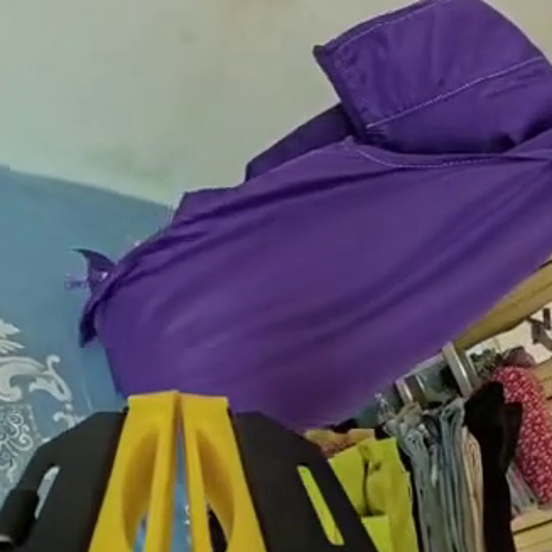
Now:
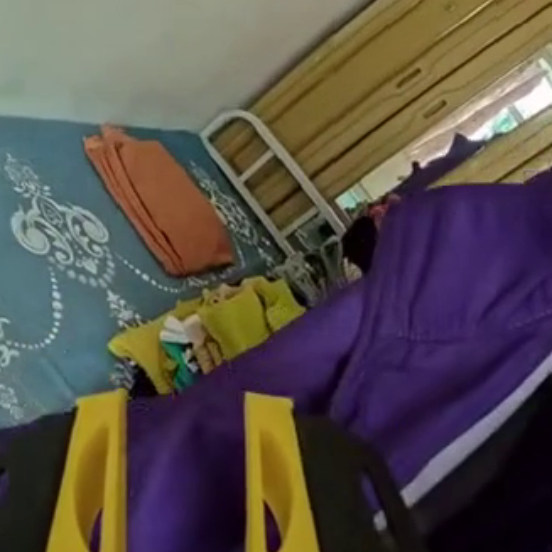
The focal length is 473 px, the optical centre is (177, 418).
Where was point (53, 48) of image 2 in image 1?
[204, 141]
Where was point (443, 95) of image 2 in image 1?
out of view
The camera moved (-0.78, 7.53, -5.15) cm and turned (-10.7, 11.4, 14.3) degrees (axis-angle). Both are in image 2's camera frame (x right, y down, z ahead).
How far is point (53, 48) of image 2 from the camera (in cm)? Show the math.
In image 1: (204, 141)
Lens distortion: too large to triangulate
Depth ≈ 77.5 cm
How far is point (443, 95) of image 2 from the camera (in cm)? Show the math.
In image 1: out of view, so can't triangulate
Depth ≈ 114.0 cm
